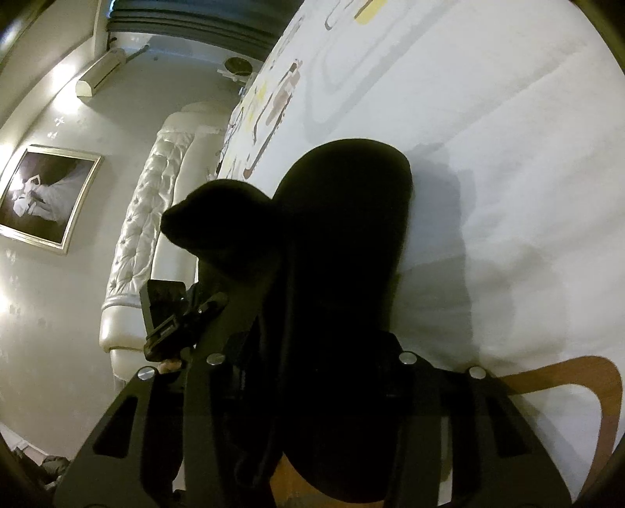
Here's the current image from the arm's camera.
3D dist the surface at (x=139, y=196) to the surface at (x=195, y=66): 84.7 inches
the surface at (x=151, y=288) distance from lens: 12.0 inches
d_depth(the surface at (x=194, y=64), the surface at (x=139, y=196)): 32.5 inches
nearer the camera, the surface at (x=322, y=65) or the surface at (x=195, y=66): The surface at (x=322, y=65)
the surface at (x=143, y=358) rearward offset from the surface at (x=368, y=120): 30.6 inches
the surface at (x=322, y=65) to the surface at (x=368, y=120) straight line: 7.9 inches
